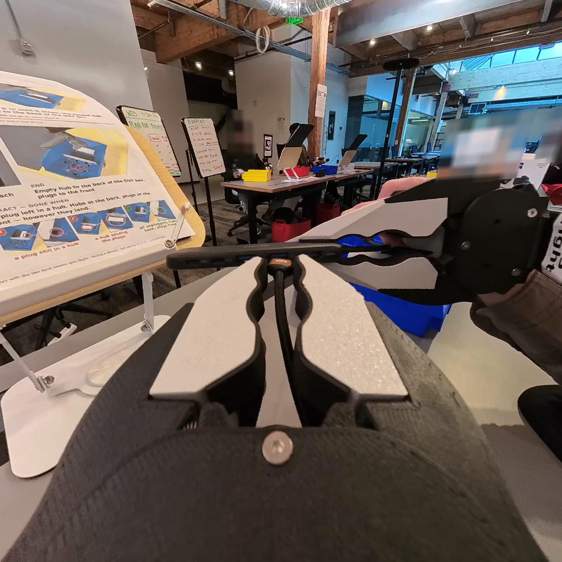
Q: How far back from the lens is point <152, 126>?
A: roughly 1.240 meters
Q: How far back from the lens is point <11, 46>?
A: roughly 2.653 meters
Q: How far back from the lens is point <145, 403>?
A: roughly 0.061 meters
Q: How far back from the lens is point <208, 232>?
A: roughly 3.470 meters
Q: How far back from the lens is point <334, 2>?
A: roughly 3.058 meters
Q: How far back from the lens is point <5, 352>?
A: roughly 1.461 meters
